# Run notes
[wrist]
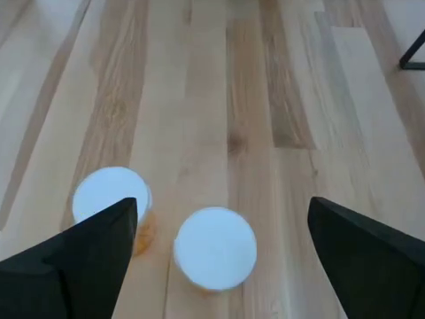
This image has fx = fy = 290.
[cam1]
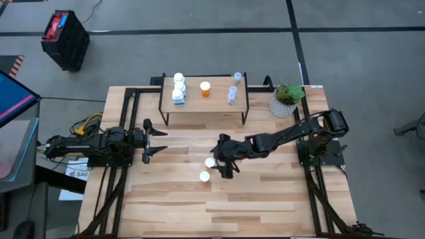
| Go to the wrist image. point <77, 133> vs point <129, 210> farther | Point <77, 133>. |
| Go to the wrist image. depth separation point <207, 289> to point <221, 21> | 0.218 metres. |
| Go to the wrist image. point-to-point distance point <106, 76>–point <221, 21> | 0.165 metres. |
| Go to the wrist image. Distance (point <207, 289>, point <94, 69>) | 0.268 metres. |
